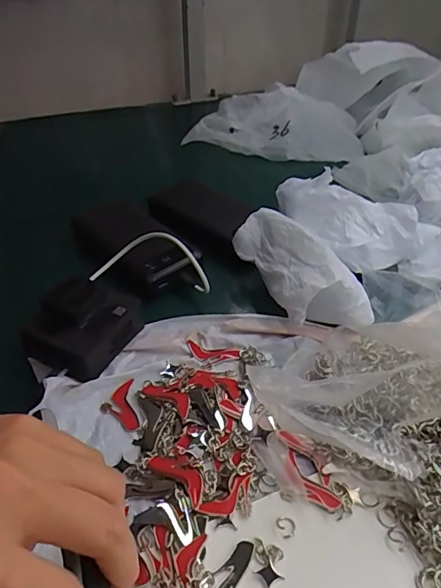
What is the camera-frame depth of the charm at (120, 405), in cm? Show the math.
Edge pixels: (131, 379), (131, 432)
Real size across the line of sight ~ 4.0 cm
Size in the image = 432 - 379 = 53 px
Focal length ~ 460 px
Distance = focal length * real size / size in the image = 460 * 4.0 / 53 = 34.7 cm
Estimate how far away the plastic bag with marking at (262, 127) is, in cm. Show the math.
Edge pixels: (194, 125), (362, 155)
Real size across the line of sight ~ 26.2 cm
Size in the image = sqrt((362 - 194)**2 + (155 - 125)**2) = 171 px
Distance = focal length * real size / size in the image = 460 * 26.2 / 171 = 70.5 cm
